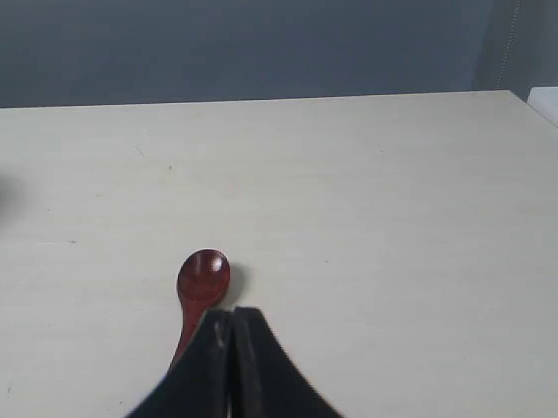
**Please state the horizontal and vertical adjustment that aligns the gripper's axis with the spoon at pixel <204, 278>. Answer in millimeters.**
The sideways and vertical offset from the gripper's axis to the spoon at pixel <204, 278> is 21 millimeters left and 101 millimeters down.

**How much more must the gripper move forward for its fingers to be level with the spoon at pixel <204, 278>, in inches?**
Around 8.7 inches to go.

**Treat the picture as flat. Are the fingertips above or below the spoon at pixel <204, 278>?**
In the picture, the fingertips are below the spoon at pixel <204, 278>.

